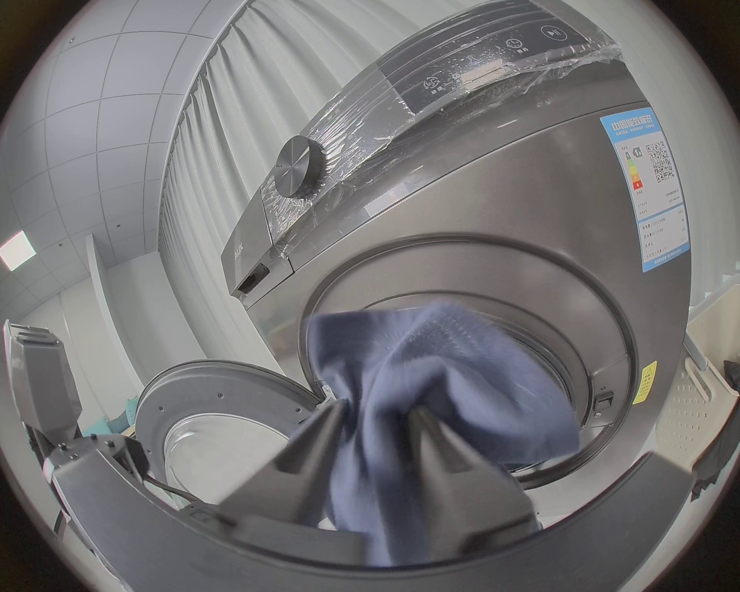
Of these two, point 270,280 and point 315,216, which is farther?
point 270,280

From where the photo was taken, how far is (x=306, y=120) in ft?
2.174

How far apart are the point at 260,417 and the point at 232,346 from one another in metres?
2.018

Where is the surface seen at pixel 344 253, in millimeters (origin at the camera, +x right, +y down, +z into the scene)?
(-25, -40, 186)

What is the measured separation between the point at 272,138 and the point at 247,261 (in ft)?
2.961

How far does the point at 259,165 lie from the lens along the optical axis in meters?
0.825

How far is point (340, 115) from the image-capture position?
0.132 meters

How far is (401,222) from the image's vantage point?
0.487ft

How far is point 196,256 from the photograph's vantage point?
1.599 metres

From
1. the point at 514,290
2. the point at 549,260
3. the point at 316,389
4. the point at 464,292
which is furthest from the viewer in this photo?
the point at 316,389

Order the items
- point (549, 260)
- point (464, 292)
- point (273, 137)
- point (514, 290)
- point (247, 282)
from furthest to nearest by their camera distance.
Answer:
point (273, 137)
point (247, 282)
point (464, 292)
point (514, 290)
point (549, 260)

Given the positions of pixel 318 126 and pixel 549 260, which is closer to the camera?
pixel 549 260

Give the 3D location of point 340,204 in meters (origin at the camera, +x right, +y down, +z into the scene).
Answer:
(-0.026, -0.078, 0.162)

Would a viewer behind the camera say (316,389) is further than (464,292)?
Yes

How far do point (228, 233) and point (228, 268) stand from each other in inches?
44.73

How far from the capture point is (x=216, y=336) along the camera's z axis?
1.984 metres

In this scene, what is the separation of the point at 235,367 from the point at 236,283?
0.463 feet

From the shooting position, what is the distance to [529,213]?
4.07 inches

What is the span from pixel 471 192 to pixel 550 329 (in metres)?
0.127

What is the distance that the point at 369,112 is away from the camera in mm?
119

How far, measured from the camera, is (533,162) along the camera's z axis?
88 mm

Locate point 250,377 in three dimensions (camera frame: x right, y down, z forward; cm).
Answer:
(-18.9, 12.9, 27.3)

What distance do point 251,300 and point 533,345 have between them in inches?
15.38
